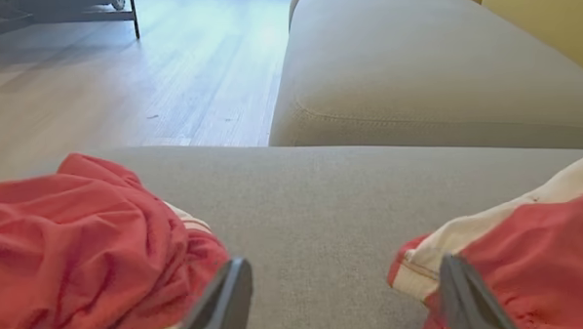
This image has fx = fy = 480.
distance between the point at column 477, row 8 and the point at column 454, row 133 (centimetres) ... 68
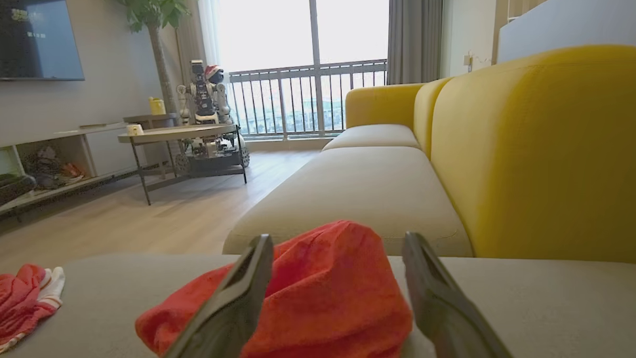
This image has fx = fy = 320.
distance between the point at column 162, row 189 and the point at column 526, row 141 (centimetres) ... 232
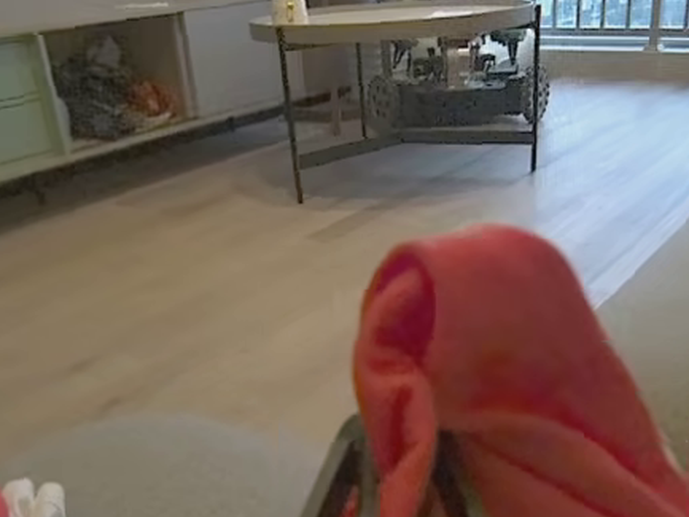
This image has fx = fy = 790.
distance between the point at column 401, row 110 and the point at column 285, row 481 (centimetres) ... 220
